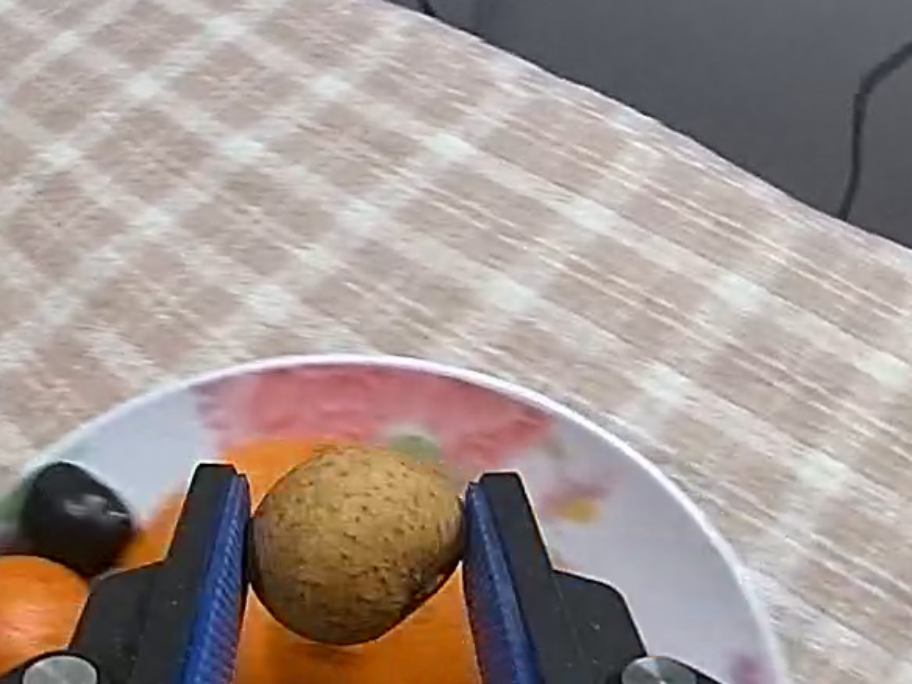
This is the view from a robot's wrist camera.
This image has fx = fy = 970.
Teleop here, how wide is the small brown fruit located at (358, 534) so I can set the jaws in m? Leave out the unit.
0.028
How far is it from the floral white plate located at (636, 527) over to the small brown fruit located at (358, 534) in m? Leave out the unit.
0.095
Which one is more in the foreground, the floral white plate or the small brown fruit located at (358, 534)?
small brown fruit
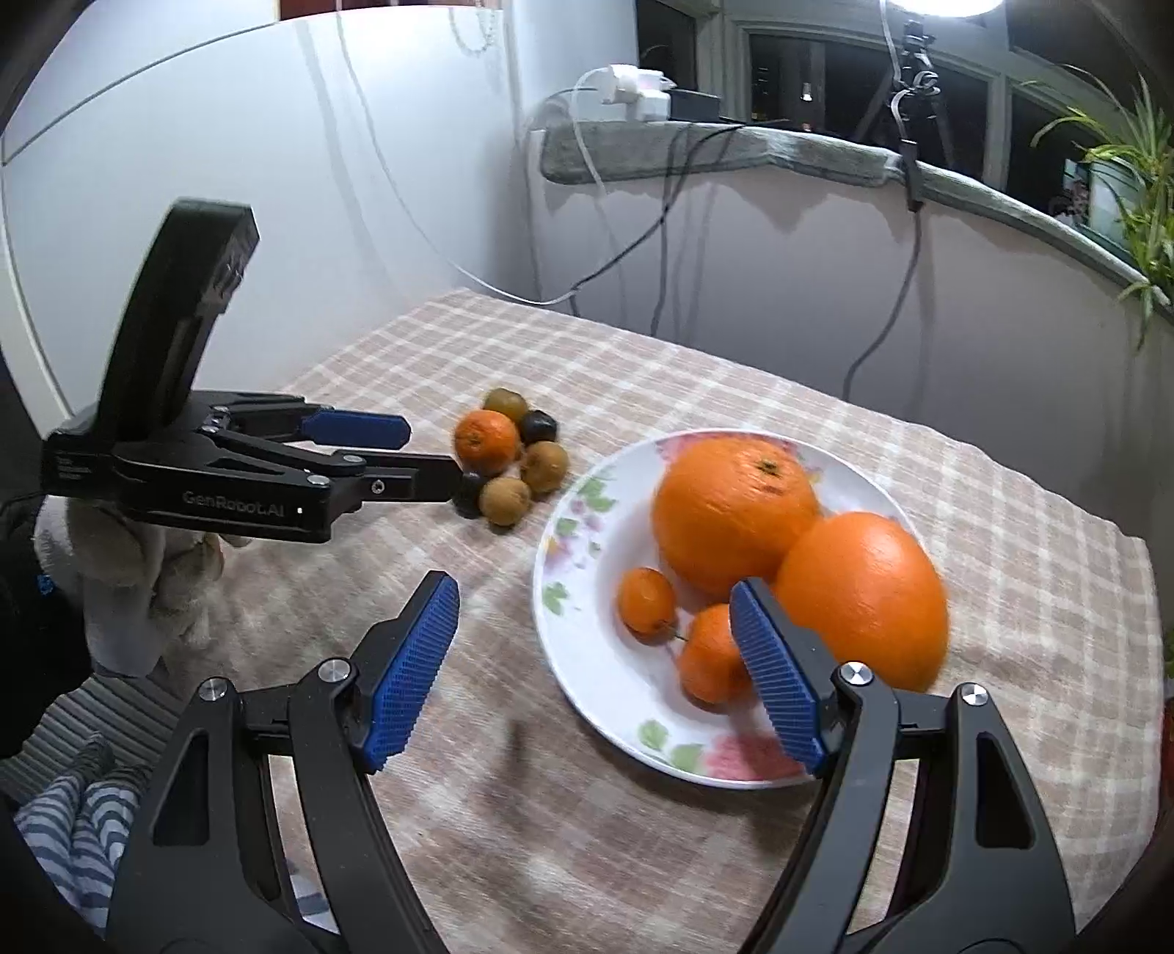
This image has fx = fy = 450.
Teleop here, how wide is the dark fruit located at (544, 461) so I can set the jaws in m? Leave out the unit.
0.026
How far is it from the beige checked cloth located at (532, 836) over to the dark fruit located at (544, 461) in m? Leave out the unit.
0.182
Which one is more in the foreground, the smooth orange located at (858, 581) or the dark fruit located at (544, 461)?
smooth orange
